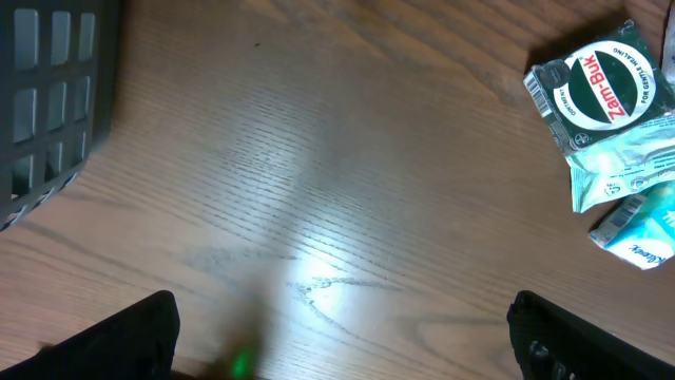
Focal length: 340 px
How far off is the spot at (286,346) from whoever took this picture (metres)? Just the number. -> 0.348
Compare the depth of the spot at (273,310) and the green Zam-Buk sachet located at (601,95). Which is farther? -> spot at (273,310)
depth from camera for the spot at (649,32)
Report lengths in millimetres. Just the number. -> 228
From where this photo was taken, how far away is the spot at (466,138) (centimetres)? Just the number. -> 26.0
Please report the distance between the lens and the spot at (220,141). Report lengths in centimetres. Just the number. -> 26.5
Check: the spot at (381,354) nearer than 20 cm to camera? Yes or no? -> no
